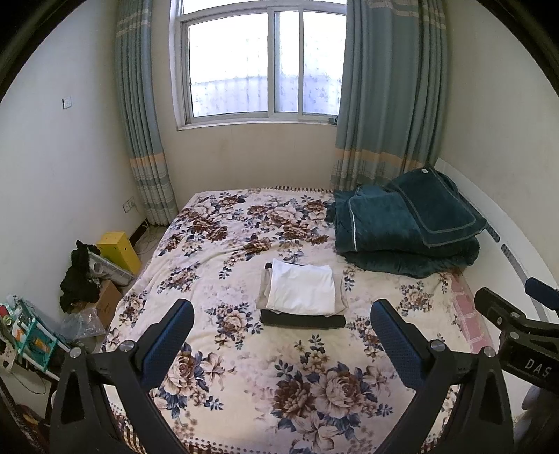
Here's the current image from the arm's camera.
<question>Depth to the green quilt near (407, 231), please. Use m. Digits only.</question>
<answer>0.836</answer>
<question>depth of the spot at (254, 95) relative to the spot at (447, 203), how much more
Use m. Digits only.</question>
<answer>0.574</answer>
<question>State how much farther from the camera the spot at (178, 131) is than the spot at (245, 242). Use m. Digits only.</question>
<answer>0.354</answer>
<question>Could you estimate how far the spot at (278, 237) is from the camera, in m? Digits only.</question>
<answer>1.101</answer>
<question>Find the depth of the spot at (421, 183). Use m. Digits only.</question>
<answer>1.004</answer>
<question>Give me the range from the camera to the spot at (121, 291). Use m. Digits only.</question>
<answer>1.271</answer>
